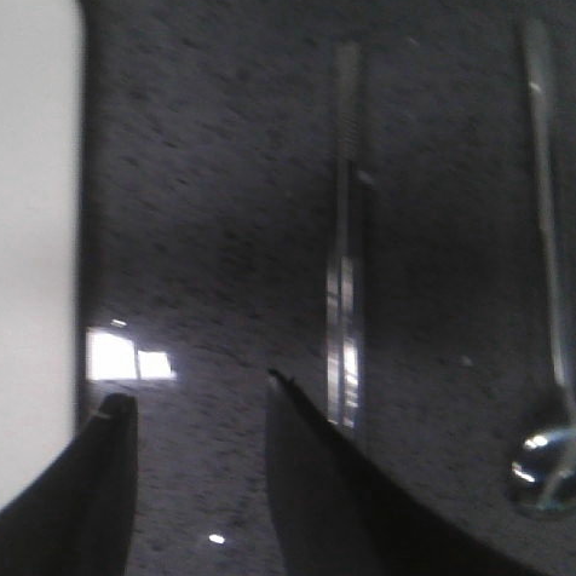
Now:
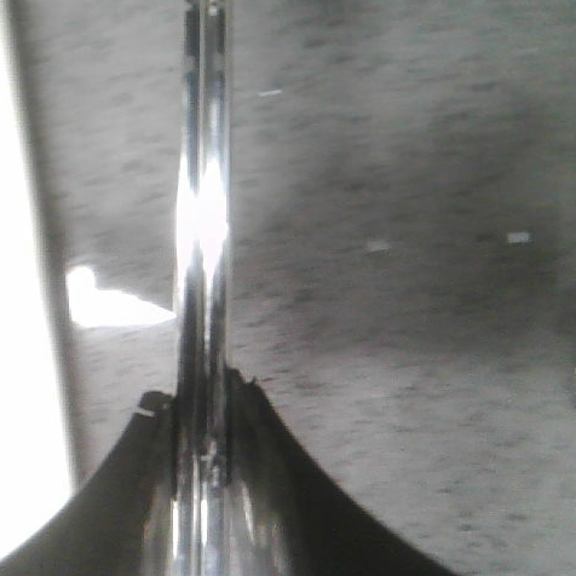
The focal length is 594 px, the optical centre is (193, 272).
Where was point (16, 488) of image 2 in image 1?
out of view
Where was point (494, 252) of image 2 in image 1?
[449, 375]
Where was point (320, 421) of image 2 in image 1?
hidden
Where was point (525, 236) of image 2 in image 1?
[473, 363]
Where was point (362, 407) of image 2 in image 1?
hidden
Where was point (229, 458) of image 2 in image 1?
on the gripper
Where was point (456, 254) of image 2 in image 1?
[420, 377]
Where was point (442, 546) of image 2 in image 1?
out of view
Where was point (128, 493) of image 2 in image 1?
on the gripper
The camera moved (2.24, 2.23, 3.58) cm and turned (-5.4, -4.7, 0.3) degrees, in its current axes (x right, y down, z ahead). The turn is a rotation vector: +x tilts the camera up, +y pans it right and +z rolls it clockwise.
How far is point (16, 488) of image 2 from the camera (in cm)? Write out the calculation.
Match in image 1: out of view, so can't triangulate
Estimated depth ~ 19.8 cm
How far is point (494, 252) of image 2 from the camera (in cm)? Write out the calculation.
Match in image 1: (449, 375)
Lens distortion: small
Corrected for the turn = (449, 375) rotated by (5.4, 4.7, -0.3) degrees = (506, 320)
Shift in y = 320 - 252 = 68 px
Pixels from centre = 320 - 272 = 48 px
Depth = (focal length * move down - pixels from centre * move ahead) / shift = (594 * 2.23 - 48 * 3.58) / 68 = (1324.62 - 171.84) / 68 = 1152.78 / 68 = 17.0 cm
